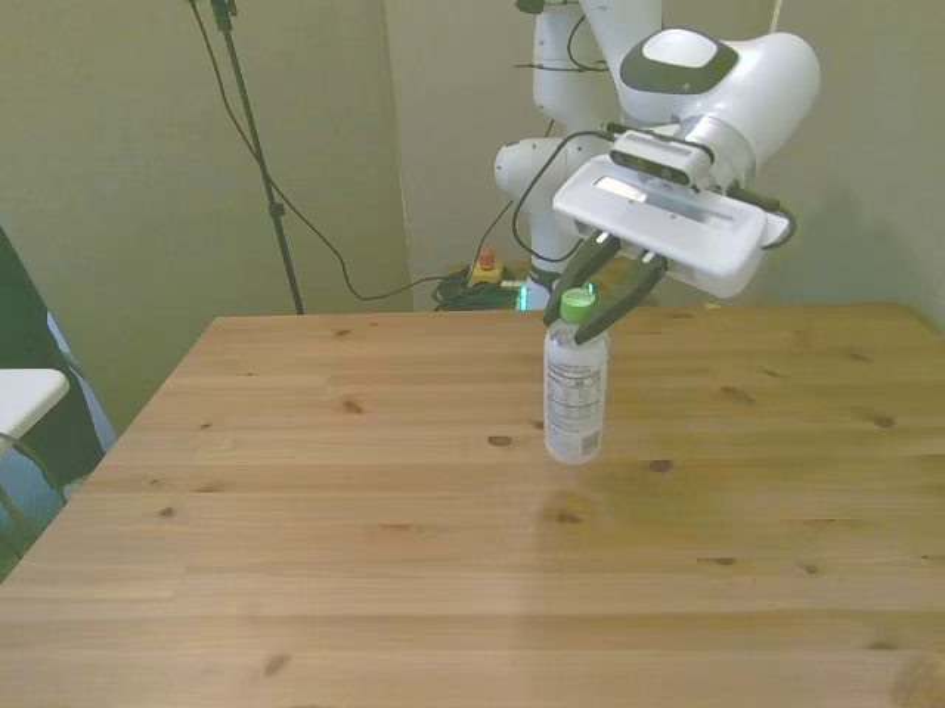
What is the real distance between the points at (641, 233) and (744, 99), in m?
0.15
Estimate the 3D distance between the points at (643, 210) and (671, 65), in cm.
13.9
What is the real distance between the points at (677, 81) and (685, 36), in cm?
5.2
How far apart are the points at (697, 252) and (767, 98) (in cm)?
16.1
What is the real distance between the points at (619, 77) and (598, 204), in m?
0.14
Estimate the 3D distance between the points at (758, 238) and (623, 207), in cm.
12.1
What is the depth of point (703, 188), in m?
0.50
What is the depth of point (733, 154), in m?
0.49
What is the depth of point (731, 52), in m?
0.52
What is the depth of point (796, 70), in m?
0.51
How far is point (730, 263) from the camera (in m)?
0.45
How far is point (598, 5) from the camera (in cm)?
68.1
